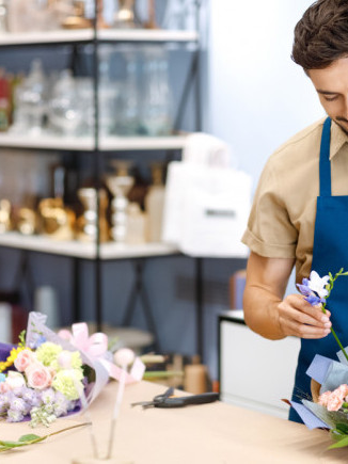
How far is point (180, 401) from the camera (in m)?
2.11
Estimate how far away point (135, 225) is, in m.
4.48
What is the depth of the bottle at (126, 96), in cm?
452.3
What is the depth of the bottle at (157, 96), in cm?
461.3
